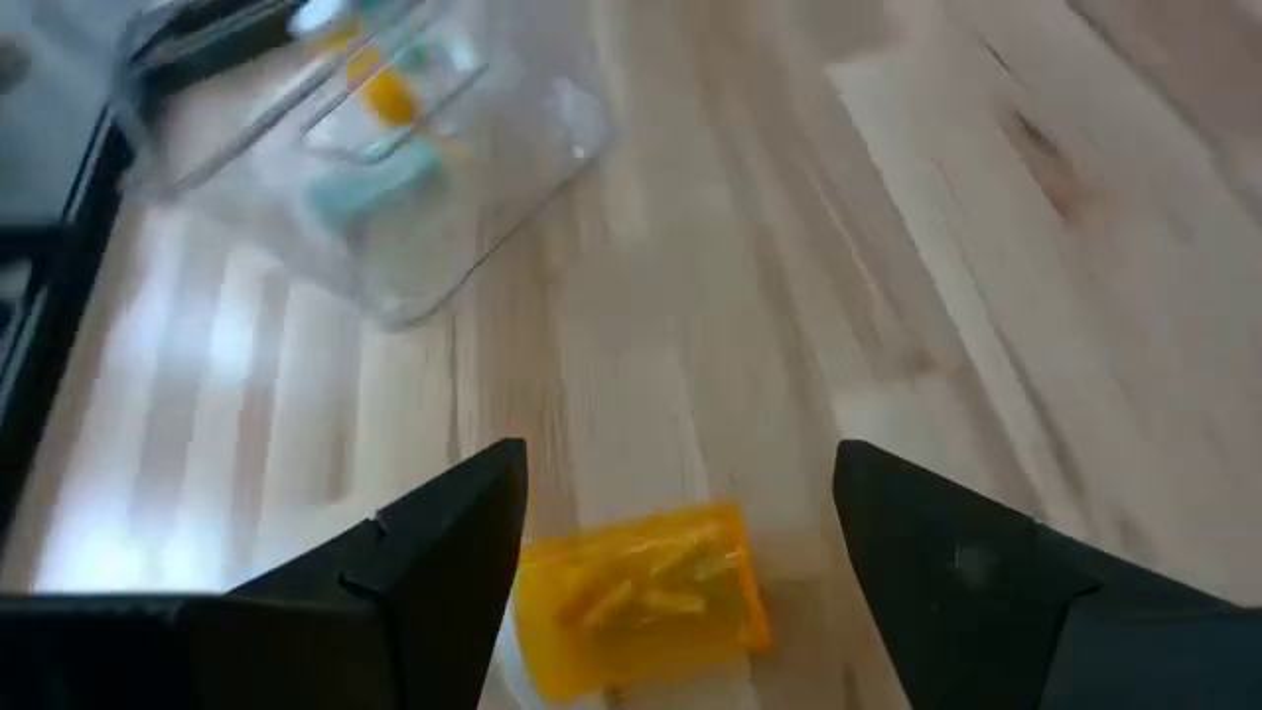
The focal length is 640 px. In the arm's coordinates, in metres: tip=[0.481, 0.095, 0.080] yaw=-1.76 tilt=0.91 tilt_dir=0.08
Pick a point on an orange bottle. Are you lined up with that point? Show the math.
Orange bottle: pixel (641, 588)
Where the gripper would land, going straight down: (771, 572)
Error right in the image: about -0.035 m
Error up in the image: about -0.005 m
Image right, in the arm's axes = (cos(yaw), sin(yaw)) = (cos(-1.76), sin(-1.76)) = (-0.188, -0.982)
Image up, in the arm's axes = (-sin(yaw), cos(yaw)) = (0.982, -0.188)
Move = error right * image right + error up * image up = -0.035 * (-0.188, -0.982) + (-0.005) * (0.982, -0.188) = (0.002, 0.035) m
New position = tip + move = (0.481, 0.095) + (0.002, 0.035) = (0.483, 0.130) m
Distance to move = sqrt(0.002^2 + 0.035^2) = 0.035 m
Lined up (within 0.02 m)? 0.035 >= 0.02, so no
